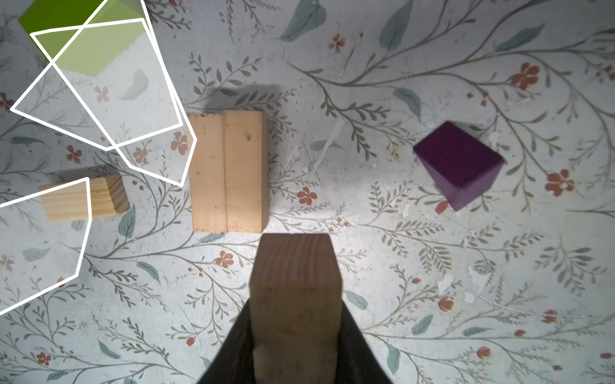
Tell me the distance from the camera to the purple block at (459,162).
13.6 cm
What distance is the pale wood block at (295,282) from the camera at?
6.7 cm
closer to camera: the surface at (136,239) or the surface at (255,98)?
The surface at (255,98)
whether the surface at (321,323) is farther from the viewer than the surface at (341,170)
No
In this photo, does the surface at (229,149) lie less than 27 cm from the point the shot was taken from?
Yes
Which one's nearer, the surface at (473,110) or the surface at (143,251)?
The surface at (473,110)
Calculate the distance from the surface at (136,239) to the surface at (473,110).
28.0 cm
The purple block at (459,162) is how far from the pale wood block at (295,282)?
13.1 cm
